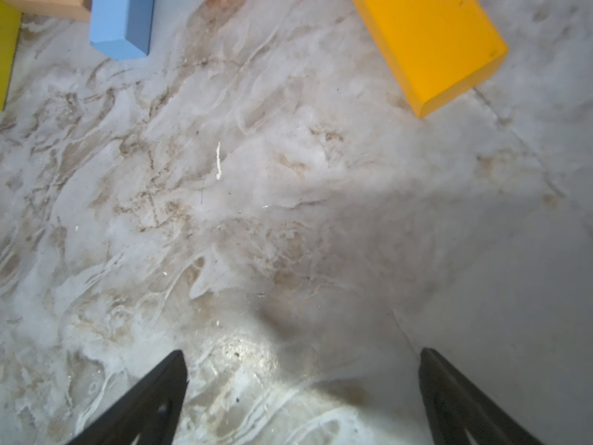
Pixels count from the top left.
Of the spot at pixel (x=407, y=109) and the spot at pixel (x=72, y=400), the one with the larger depth is the spot at pixel (x=72, y=400).
Of the spot at pixel (x=547, y=160) and the spot at pixel (x=295, y=40), the one with the larger depth is the spot at pixel (x=295, y=40).
Of the spot at pixel (x=209, y=198) and the spot at pixel (x=428, y=57), the one with the larger depth is the spot at pixel (x=209, y=198).
The 3D distance between the spot at pixel (x=428, y=57) and the spot at pixel (x=72, y=400) comes to 25.4 cm.
Along the camera's viewing axis, the spot at pixel (x=566, y=178) is 8.3 cm out.
The spot at pixel (x=566, y=178) and the spot at pixel (x=407, y=109) are 5.9 cm apart.
The real-world distance between the spot at pixel (x=295, y=40) and the spot at pixel (x=547, y=160) is approximately 11.3 cm.
